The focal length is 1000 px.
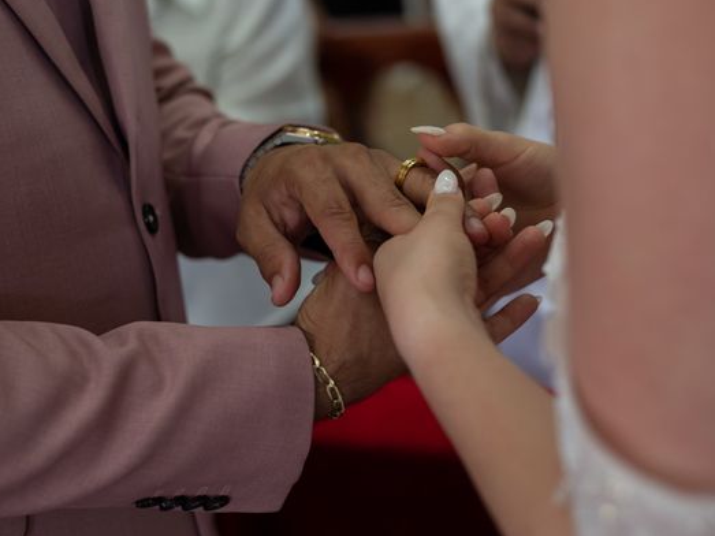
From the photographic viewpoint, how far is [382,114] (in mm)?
2561

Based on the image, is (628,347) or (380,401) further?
(380,401)

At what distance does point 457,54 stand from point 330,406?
1274 millimetres

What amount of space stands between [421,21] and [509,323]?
304cm

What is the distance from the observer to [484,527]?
1.40 metres

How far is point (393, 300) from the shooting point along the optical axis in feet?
2.17

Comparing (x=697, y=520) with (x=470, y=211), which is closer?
(x=697, y=520)

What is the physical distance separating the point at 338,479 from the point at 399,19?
2900 millimetres

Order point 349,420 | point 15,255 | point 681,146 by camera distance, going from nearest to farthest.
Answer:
point 681,146 < point 15,255 < point 349,420

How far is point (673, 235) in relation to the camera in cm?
46

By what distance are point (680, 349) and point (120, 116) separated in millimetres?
565

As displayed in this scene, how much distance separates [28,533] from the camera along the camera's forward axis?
823mm

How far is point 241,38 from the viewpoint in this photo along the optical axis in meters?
2.31

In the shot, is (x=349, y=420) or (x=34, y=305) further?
(x=349, y=420)

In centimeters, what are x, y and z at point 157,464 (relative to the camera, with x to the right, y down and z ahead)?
(-15, 15, 76)

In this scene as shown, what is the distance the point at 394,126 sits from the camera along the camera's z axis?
2.30 metres

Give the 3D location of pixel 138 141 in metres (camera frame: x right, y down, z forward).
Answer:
(-0.20, -0.11, 0.89)

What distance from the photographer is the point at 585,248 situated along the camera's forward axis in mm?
487

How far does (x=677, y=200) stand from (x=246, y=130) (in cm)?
66

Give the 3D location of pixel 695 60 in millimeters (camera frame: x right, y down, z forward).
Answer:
(151, -93, 452)

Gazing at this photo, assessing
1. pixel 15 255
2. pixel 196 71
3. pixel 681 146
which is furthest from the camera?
pixel 196 71

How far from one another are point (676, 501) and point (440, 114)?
208 cm

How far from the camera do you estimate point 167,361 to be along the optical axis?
0.77 m
